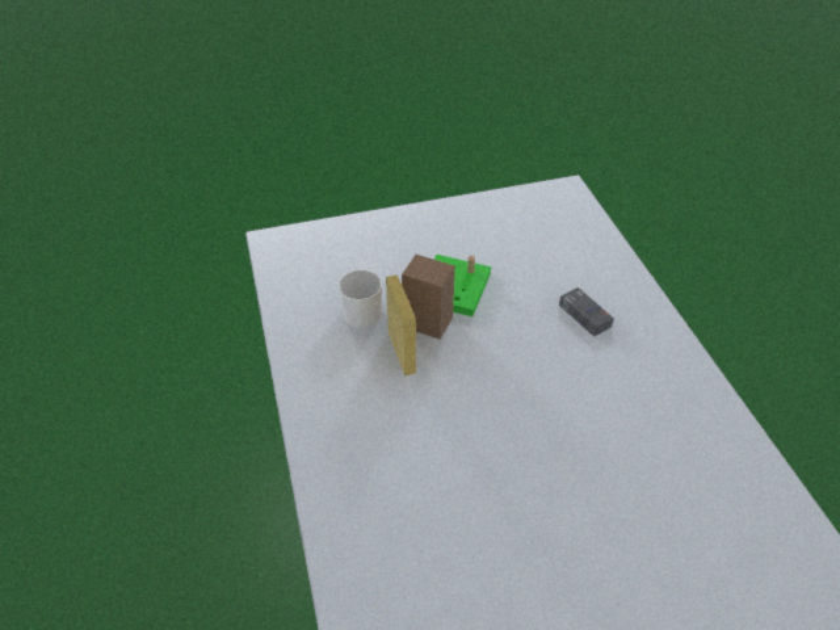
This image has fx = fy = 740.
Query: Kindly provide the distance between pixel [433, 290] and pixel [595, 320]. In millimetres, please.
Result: ~260 mm.
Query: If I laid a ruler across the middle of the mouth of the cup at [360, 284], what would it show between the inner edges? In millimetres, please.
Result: ~63 mm.
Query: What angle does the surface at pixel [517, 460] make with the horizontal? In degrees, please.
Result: ~0 degrees.
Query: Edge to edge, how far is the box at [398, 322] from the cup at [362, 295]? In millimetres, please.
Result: ~25 mm.
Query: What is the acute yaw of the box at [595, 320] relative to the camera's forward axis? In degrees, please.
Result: ~33 degrees.
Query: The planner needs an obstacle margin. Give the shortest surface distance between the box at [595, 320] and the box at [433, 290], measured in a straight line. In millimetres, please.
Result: ~173 mm.
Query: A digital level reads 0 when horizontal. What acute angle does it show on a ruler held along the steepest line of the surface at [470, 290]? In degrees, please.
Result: ~1 degree.
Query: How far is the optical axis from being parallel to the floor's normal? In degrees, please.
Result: ~44 degrees.
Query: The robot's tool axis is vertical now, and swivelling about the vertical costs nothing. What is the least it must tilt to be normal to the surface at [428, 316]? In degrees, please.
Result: ~90 degrees.
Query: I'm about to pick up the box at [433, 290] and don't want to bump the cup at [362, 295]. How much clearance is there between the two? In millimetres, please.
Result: ~37 mm.
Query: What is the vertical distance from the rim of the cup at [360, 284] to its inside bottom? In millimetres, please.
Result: ~57 mm.
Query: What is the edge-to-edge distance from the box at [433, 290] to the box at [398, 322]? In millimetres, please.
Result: ~9 mm.
